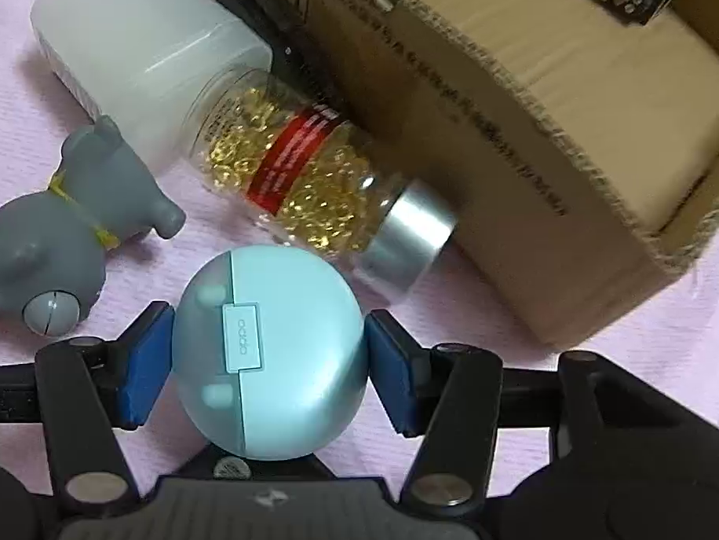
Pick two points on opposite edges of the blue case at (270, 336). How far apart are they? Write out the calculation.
Real size ≈ 5.1 cm
Edges: (270, 245), (270, 461)
Size in pixels = 461 − 245 = 216 px
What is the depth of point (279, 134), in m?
0.185
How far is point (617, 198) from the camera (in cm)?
13.7
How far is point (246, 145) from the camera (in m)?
0.188
